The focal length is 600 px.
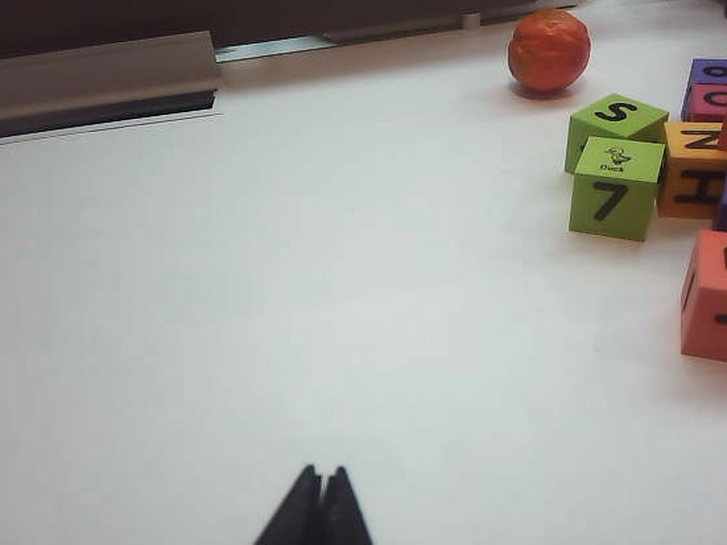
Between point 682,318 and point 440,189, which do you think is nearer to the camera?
point 682,318

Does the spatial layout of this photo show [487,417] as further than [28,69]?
No

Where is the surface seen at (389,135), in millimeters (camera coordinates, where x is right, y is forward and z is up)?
(25, 570, 131)

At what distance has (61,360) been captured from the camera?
15.37 inches

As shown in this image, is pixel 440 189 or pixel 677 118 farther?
pixel 677 118

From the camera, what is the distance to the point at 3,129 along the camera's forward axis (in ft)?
2.26

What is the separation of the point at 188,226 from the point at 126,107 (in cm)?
28.6

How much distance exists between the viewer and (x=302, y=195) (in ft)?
1.66

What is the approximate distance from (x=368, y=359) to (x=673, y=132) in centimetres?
27.0

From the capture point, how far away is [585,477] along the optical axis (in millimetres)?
285

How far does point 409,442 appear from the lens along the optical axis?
311 mm

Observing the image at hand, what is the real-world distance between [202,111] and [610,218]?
45.2 cm

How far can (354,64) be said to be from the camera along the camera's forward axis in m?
0.72

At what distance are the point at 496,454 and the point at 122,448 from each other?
199mm

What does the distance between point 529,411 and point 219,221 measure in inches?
11.54

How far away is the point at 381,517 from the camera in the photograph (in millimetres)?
283

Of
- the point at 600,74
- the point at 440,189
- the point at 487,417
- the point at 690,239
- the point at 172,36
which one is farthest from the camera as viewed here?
the point at 172,36

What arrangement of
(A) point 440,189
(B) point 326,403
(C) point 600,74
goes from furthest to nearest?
1. (C) point 600,74
2. (A) point 440,189
3. (B) point 326,403

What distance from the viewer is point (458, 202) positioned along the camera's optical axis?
470 mm

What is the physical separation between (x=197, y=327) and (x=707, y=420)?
0.30 m

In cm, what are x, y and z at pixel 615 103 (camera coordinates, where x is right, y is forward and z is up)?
(19.6, 46.0, 13.2)

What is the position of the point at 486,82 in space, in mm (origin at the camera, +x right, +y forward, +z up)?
(131, 634, 203)

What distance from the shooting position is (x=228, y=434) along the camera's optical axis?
33.0 centimetres
